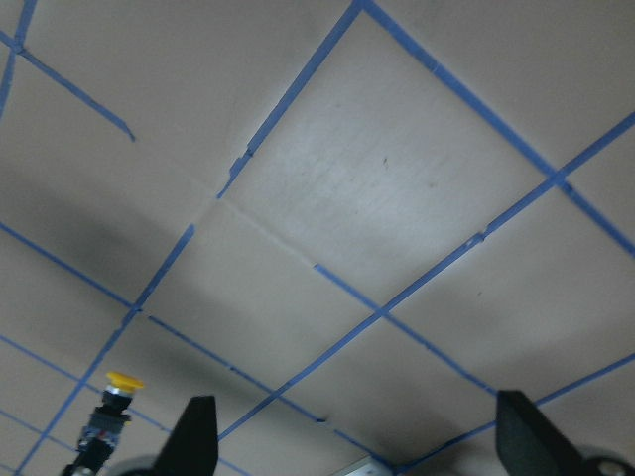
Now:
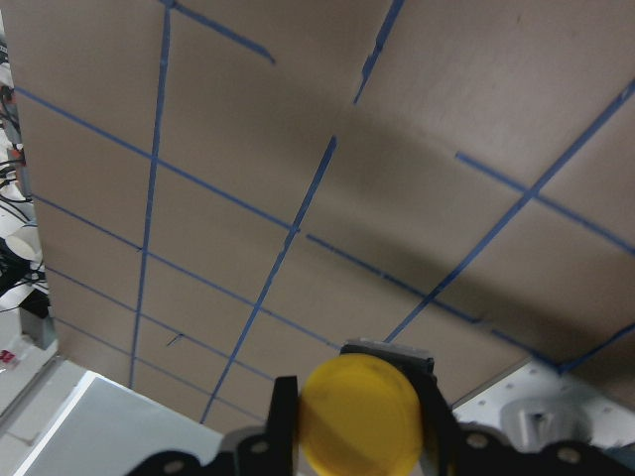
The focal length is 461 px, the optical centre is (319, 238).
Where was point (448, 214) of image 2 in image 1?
[302, 319]
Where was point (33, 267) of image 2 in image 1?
out of view
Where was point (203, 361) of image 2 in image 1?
[8, 433]
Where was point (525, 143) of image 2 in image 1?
[380, 267]
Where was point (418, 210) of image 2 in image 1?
[272, 310]
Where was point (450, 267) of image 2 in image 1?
[299, 367]
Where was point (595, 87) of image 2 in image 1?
[446, 231]
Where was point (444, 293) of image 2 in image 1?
[291, 391]
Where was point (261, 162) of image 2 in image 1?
[106, 235]
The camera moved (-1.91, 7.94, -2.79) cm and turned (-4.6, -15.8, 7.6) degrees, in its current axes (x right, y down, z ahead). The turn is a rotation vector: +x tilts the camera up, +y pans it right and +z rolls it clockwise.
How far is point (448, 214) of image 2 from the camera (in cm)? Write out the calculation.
Same point in image 1: (302, 319)
Lens distortion: small
Corrected for the turn = (302, 319) rotated by (4.6, 15.8, -7.6) degrees = (439, 276)
Parallax in y = 276 - 214 = 62 px
Pixels from centre = 276 - 238 = 38 px
Depth = (focal length · move down - pixels from centre · move ahead) / parallax = (461 · 7.94 - 38 · (-2.79)) / 62 = (3660.34 - (-106.02)) / 62 = 3766.36 / 62 = 60.7 cm
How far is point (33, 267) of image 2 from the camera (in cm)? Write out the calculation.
Same point in image 1: out of view, so can't triangulate
Depth by eye ≈ 119.9 cm
